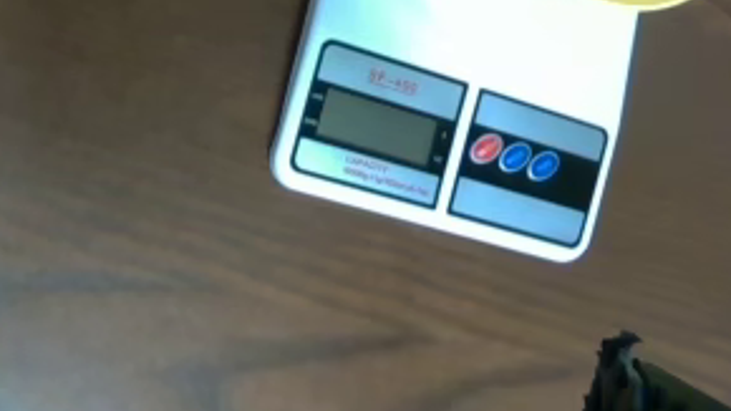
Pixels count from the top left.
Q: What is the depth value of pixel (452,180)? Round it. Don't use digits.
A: thirty-six centimetres
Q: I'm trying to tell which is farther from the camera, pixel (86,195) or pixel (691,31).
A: pixel (691,31)
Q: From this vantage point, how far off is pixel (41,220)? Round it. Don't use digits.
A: thirty centimetres
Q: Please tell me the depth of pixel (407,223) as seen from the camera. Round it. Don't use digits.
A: thirty-seven centimetres
